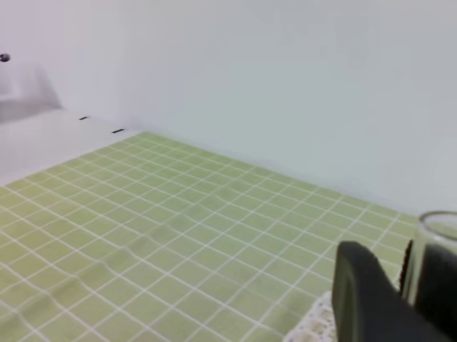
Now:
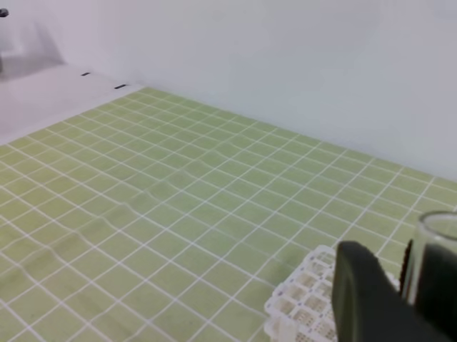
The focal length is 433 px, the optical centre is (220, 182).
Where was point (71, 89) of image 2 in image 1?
[69, 133]
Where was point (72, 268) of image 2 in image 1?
[71, 314]
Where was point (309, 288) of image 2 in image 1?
[319, 335]
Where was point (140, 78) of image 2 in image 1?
[138, 122]
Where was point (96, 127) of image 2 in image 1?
[94, 170]
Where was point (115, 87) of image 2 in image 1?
[113, 132]
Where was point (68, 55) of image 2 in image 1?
[66, 100]
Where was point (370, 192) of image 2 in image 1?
[369, 237]
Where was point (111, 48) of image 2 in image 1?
[110, 93]
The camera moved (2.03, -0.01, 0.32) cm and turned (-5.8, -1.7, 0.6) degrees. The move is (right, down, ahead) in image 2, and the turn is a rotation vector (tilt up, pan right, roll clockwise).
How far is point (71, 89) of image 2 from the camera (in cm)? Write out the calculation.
In image 1: (69, 133)
Lens distortion: small
Without the rotation = (69, 133) rotated by (5.8, 1.7, -0.6) degrees = (80, 90)
Parallax in x = 80 - 71 = 9 px, too small to triangulate
Depth ≈ 104.9 cm
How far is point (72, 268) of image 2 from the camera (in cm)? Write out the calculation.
In image 1: (71, 314)
Lens distortion: small
Without the rotation = (71, 314) rotated by (5.8, 1.7, -0.6) degrees = (90, 268)
Parallax in x = 90 - 72 = 18 px
Pixels from centre = 90 - 220 = -130 px
Depth = (focal length × move right - pixels from centre × move ahead) / parallax = (433 × 2.03 - (-130) × 0.32) / 18 = (878.99 - (-41.6)) / 18 = 920.59 / 18 = 51.1 cm
